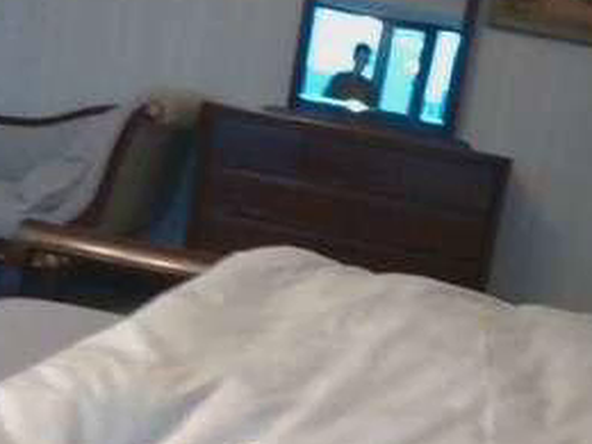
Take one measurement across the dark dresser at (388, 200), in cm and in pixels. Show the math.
Real size ~ 112.4 cm
Edge pixels: (197, 174), (497, 216)
Apparent size = sqrt((497 - 197)**2 + (216 - 174)**2) = 303 px
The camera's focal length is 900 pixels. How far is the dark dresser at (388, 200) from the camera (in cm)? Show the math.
Distance = focal length * real size / apparent size = 900 * 112.4 / 303 = 333.9 cm
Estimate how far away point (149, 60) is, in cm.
377.1
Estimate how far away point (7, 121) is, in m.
3.756
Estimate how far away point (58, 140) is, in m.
3.685
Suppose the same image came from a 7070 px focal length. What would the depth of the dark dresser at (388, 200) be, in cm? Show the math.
Distance = focal length * real size / apparent size = 7070 * 112.4 / 303 = 2622.7 cm
